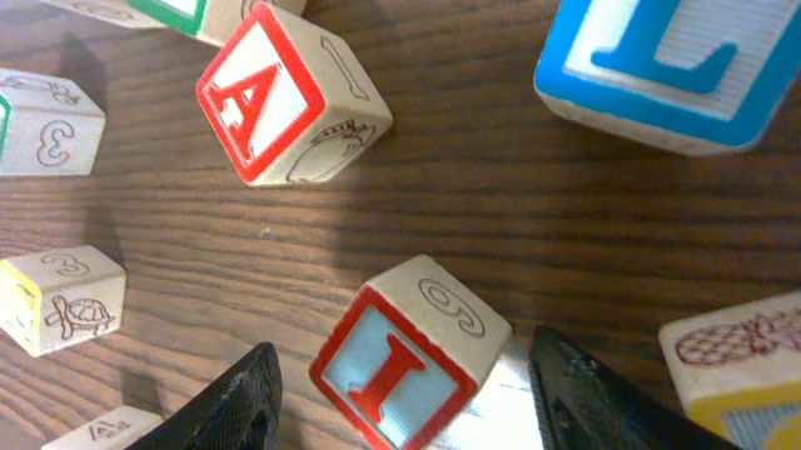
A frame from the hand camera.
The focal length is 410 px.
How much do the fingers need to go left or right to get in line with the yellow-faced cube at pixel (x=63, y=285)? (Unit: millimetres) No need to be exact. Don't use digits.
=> One hundred twenty-four millimetres to the left
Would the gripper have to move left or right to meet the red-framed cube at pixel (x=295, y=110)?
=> Left
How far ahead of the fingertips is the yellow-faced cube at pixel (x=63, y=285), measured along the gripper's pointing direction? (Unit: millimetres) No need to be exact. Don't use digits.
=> Fifty-four millimetres
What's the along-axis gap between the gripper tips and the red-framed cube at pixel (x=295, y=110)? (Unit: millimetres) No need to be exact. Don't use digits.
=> Fourteen millimetres
